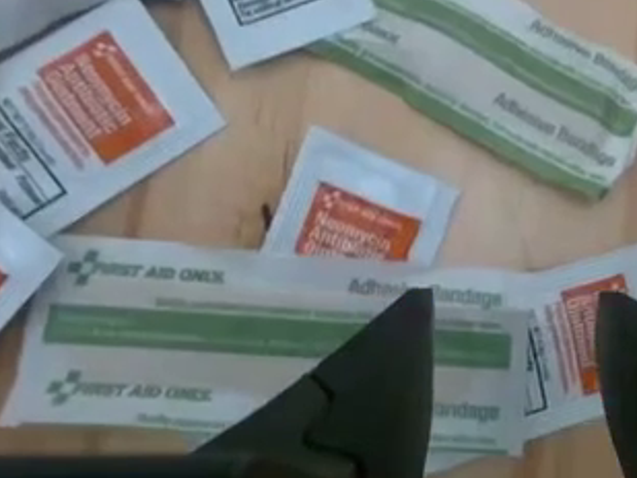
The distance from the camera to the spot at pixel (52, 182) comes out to 13.5 centimeters.
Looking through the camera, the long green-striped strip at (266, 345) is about 13.2 centimeters away.
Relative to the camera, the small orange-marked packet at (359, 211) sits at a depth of 13.4 centimeters.
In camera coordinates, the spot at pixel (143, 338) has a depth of 13.2 centimeters.
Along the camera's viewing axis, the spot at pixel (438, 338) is 13.1 centimeters out.
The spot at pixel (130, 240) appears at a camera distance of 13.4 centimeters.
